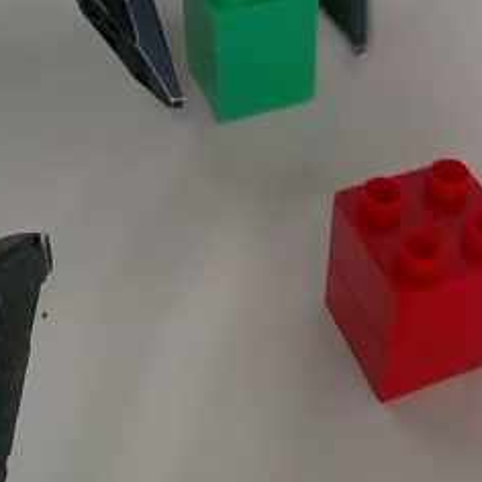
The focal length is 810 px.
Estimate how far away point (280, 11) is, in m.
0.222
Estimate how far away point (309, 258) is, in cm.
20.1
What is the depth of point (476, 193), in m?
0.171
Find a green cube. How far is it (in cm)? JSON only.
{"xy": [250, 5], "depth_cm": 21.9}
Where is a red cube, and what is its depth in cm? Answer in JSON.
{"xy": [431, 264], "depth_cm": 15.1}
